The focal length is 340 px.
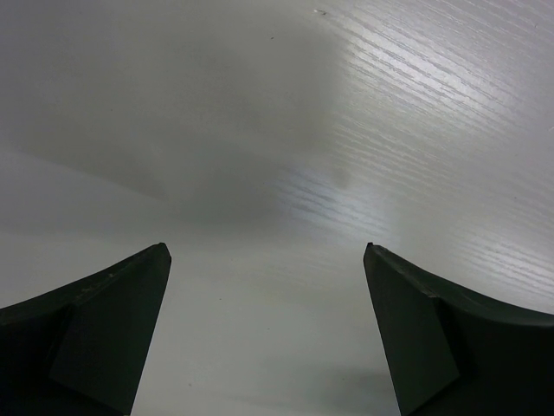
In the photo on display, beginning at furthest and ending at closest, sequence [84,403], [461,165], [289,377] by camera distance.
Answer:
[289,377] > [461,165] > [84,403]

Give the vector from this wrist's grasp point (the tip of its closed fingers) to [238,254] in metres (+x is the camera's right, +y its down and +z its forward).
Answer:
(-0.016, 0.007, 0.039)

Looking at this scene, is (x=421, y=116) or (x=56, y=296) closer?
(x=56, y=296)

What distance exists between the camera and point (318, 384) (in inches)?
10.26

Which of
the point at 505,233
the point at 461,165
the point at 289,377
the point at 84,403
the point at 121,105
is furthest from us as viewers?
the point at 289,377

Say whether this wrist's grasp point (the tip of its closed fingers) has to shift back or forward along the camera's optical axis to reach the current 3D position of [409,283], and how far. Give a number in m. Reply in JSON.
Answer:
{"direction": "back", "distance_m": 0.053}

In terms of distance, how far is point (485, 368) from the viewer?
0.202ft

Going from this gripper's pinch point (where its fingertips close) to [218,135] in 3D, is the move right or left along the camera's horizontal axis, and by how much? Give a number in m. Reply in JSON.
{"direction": "left", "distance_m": 0.021}

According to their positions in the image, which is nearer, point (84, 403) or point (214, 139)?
point (84, 403)

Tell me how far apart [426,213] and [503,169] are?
0.136ft

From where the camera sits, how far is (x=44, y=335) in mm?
71

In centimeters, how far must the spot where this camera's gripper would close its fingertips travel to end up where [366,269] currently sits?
4.4

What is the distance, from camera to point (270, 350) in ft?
0.774

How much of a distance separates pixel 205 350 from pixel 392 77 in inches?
8.02

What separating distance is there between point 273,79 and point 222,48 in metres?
0.023

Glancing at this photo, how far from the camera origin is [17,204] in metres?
0.167

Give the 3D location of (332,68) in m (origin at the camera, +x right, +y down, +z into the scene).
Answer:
(0.021, -0.057, 0.138)

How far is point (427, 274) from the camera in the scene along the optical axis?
0.103 m

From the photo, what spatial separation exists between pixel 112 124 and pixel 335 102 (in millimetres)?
98

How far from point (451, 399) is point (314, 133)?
0.364 feet

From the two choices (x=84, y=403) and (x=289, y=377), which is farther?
(x=289, y=377)

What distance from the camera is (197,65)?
5.34 inches

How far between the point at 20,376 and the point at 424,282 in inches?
3.77

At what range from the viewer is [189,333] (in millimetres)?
222

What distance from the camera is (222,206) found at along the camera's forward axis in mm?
172

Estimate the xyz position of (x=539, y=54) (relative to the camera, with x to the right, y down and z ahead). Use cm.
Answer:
(10.6, -6.3, 13.8)

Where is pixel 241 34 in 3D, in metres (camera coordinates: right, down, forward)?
(-0.015, -0.067, 0.130)
